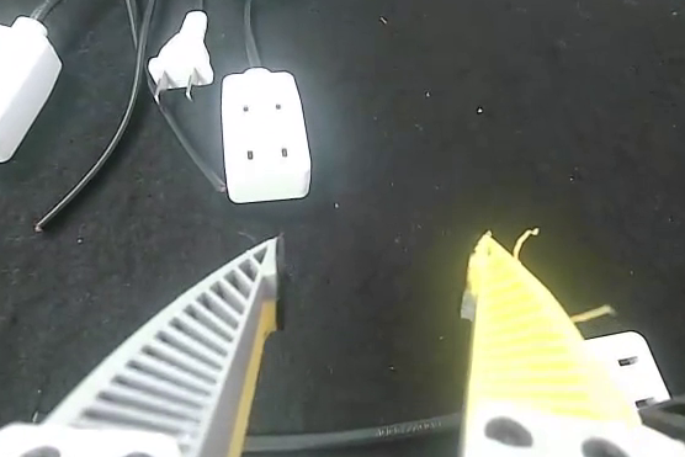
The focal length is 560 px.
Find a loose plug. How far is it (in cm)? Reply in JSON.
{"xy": [182, 67], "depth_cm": 22.4}
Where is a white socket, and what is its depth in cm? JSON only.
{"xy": [265, 132], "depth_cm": 20.0}
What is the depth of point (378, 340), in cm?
18.7
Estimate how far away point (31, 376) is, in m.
0.17
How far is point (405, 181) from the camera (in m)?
0.22
